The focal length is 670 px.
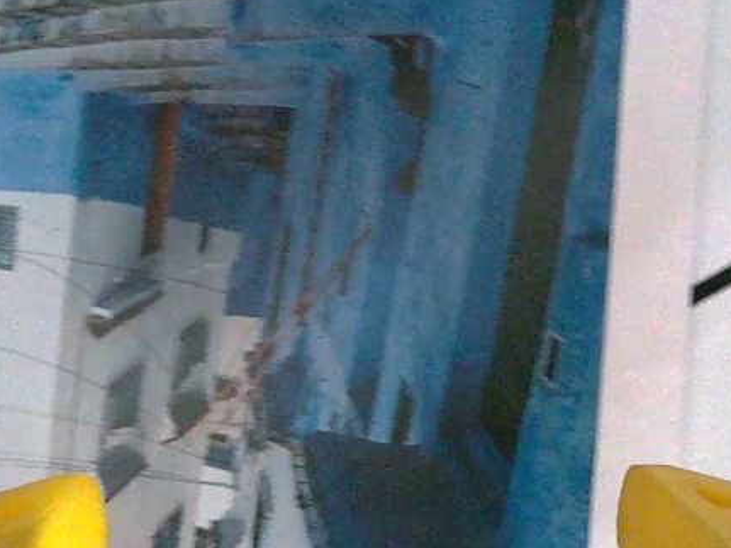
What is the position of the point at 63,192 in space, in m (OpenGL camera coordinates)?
(-0.093, 0.025, -0.202)

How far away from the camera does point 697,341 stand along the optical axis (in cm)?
14.6

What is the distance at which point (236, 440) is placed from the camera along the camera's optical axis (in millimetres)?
176

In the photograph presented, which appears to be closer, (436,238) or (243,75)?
(436,238)

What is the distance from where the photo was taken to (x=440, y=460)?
0.160m

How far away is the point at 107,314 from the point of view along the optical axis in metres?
0.192

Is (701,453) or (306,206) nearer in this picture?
(701,453)

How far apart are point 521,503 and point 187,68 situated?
0.147 m

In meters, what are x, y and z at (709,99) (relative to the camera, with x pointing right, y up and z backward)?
(0.077, 0.039, -0.150)

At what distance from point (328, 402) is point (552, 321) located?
0.058 m

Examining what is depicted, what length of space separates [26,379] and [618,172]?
6.89 inches

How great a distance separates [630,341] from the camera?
0.150 metres

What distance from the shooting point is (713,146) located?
0.149 meters

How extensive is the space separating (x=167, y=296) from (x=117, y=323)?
0.059ft

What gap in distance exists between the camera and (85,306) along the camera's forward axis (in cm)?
19.5

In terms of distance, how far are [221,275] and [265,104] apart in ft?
0.160

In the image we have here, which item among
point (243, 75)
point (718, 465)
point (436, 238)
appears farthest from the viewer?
point (243, 75)

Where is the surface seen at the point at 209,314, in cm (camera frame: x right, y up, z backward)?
(-4.3, -1.1, -18.2)

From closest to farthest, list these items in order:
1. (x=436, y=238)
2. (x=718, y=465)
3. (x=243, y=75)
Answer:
(x=718, y=465) → (x=436, y=238) → (x=243, y=75)

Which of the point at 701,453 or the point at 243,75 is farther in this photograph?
the point at 243,75

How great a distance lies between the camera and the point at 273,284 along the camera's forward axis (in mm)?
177

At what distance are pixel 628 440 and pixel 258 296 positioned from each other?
9.6 cm

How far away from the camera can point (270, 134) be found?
18.2 centimetres
